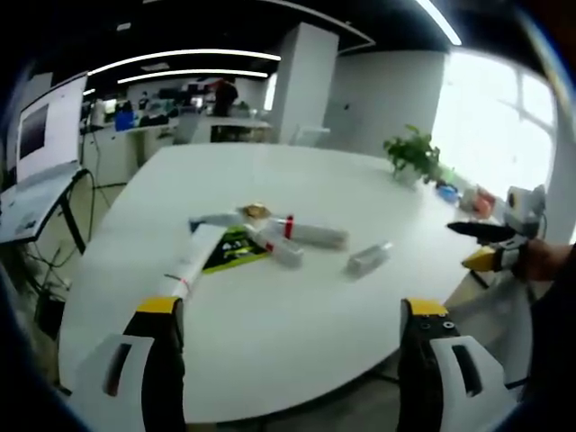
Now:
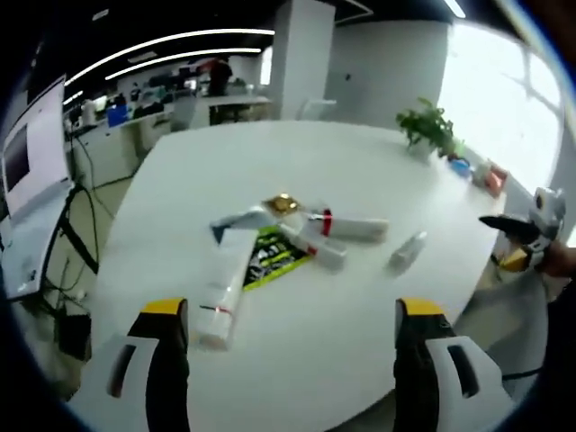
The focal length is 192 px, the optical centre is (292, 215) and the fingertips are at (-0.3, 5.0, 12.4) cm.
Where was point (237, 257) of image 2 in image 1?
[203, 246]
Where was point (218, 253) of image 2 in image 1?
[189, 242]
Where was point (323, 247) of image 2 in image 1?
[280, 245]
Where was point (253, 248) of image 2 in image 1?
[219, 241]
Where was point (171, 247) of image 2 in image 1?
[152, 234]
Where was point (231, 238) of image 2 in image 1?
[202, 231]
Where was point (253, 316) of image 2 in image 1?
[207, 296]
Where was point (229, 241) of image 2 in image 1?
[200, 234]
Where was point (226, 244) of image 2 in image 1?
[197, 235]
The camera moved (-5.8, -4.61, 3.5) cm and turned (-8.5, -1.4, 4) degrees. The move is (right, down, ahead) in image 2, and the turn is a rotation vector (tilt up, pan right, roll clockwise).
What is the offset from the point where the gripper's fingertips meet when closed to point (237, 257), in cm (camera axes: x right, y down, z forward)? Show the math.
Match in image 1: (203, 246)
Lens distortion: small
Without the rotation = (203, 246) rotated by (8.5, 1.4, -4) degrees = (211, 223)
Parallax in y = 223 - 257 = -34 px
Pixels from centre = 223 - 215 = 8 px
Depth = (focal length * move down - pixels from centre * move ahead) / parallax = (192 * (-4.61) - 8 * 3.5) / (-34) = (-885.12 - 28) / (-34) = -913.12 / (-34) = 26.9 cm
Right of the camera ≈ -8.1 cm
Down from the camera ≈ 6.2 cm
From the fingertips = (right, down, depth) - fingertips = (-8.1, 6.2, 26.9) - (-0.3, 5.0, 12.4) = (-7.8, 1.2, 14.5) cm
Between the fingers? no
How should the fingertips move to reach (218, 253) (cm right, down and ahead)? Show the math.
Match in image 1: (189, 242)
Lens distortion: large, but it mostly cancels out here
Without the rotation = (189, 242) rotated by (8.5, 1.4, -4) degrees = (197, 220)
Parallax in y = 220 - 253 = -33 px
Pixels from centre = 220 - 215 = 5 px
Depth = (focal length * move down - pixels from centre * move ahead) / parallax = (192 * (-4.61) - 5 * 3.5) / (-33) = (-885.12 - 17.5) / (-33) = -902.62 / (-33) = 27.4 cm
Right of the camera ≈ -11.3 cm
Down from the camera ≈ 5.8 cm
From the fingertips = (right, down, depth) - fingertips = (-11.3, 5.8, 27.4) - (-0.3, 5.0, 12.4) = (-11.0, 0.8, 15.0) cm
Between the fingers? no
